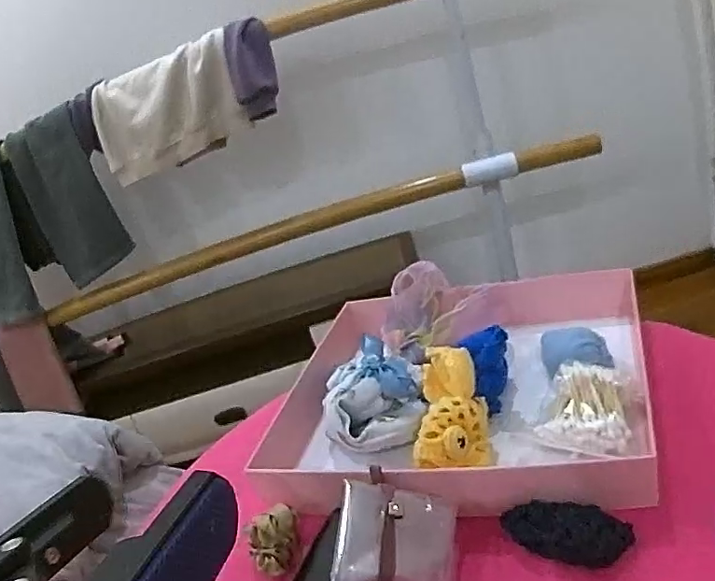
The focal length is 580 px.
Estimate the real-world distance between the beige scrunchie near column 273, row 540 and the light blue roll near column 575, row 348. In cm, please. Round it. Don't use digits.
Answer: twenty-seven centimetres
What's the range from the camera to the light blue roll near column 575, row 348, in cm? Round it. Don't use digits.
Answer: forty-two centimetres
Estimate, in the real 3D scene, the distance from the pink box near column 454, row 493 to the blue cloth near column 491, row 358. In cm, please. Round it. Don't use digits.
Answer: twelve centimetres
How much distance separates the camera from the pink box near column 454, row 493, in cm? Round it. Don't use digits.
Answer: thirty-five centimetres
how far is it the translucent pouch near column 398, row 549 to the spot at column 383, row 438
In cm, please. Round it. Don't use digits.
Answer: eleven centimetres
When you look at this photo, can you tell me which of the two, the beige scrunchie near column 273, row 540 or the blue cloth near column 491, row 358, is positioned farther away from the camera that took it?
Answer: the blue cloth
